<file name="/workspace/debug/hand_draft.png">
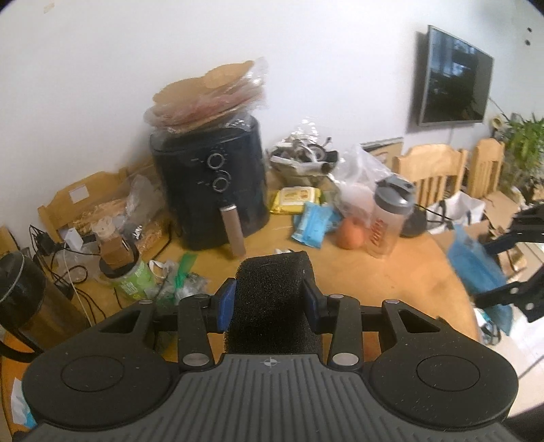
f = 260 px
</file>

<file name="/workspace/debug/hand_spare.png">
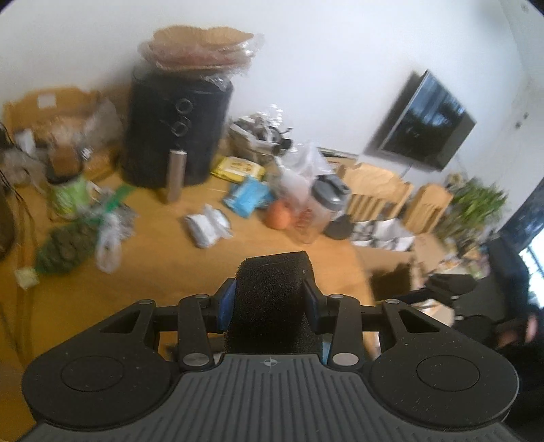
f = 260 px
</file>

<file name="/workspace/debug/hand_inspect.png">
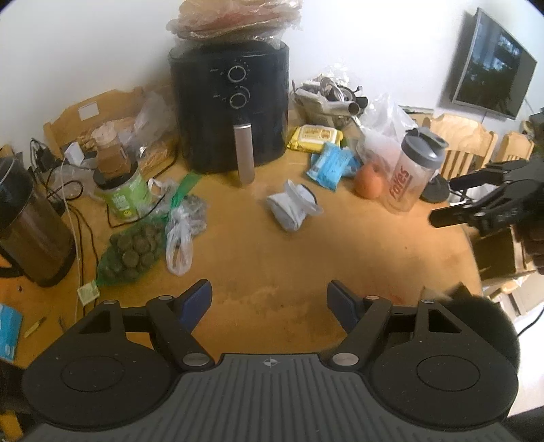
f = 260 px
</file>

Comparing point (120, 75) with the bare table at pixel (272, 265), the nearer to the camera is the bare table at pixel (272, 265).
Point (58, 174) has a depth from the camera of 49.7 centimeters.
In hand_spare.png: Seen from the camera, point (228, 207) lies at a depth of 63.5 centimeters.
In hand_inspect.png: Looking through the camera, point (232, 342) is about 34.2 centimeters away.
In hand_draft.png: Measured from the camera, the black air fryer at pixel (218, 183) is 49.1 centimeters away.
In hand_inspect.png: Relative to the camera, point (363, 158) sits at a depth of 57.3 centimeters.
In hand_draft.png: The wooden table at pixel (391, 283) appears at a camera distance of 50.1 centimeters.
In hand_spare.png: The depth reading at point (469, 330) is 17.3 centimeters.
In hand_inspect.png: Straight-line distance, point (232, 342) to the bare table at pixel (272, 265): 14.4 centimeters.
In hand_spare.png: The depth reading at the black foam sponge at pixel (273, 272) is 13.7 centimeters.
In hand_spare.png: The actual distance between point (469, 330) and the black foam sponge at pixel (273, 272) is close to 21.1 centimeters.
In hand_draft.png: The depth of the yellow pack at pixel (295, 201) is 67.6 centimeters.
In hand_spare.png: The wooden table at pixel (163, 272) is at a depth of 45.2 centimeters.
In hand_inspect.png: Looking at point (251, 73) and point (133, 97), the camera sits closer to point (251, 73).
